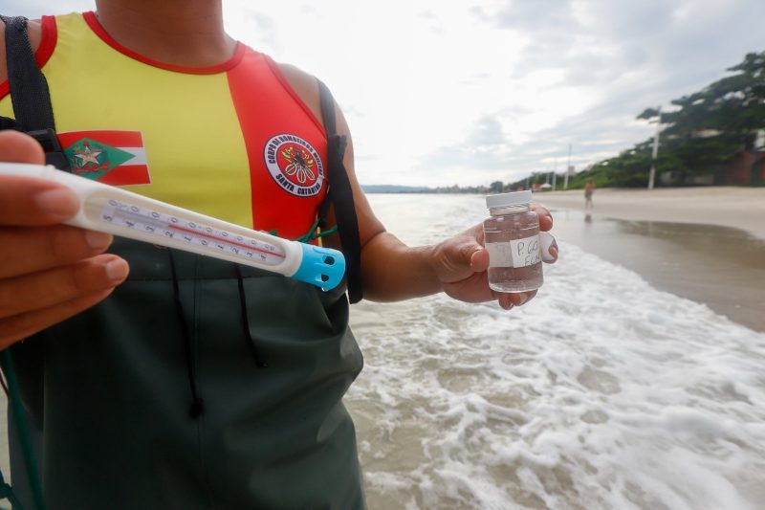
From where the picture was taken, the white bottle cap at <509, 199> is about 448 mm away.
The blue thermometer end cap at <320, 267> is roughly 31 mm across.
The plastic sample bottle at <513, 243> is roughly 51 mm across.
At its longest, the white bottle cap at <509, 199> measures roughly 44 mm.
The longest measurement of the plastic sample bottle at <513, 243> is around 94 mm.
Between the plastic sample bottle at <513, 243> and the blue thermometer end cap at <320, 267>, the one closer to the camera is the blue thermometer end cap.
